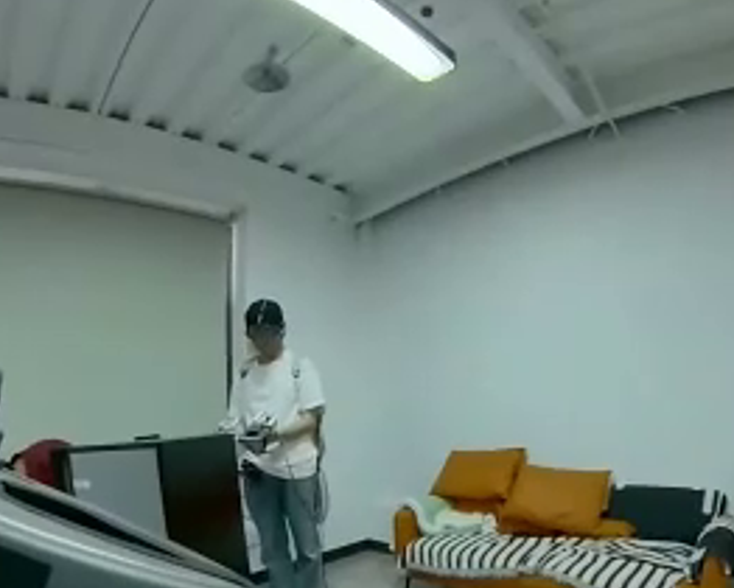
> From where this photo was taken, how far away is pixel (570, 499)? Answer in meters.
Approximately 1.809 m
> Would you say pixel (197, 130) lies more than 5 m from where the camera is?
No
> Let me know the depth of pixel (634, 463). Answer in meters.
Approximately 1.797 m
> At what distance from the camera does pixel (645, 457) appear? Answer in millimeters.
Approximately 1765 mm
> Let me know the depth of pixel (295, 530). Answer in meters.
Approximately 1.797 m
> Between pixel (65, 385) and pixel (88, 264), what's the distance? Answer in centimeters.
Approximately 71.7 cm
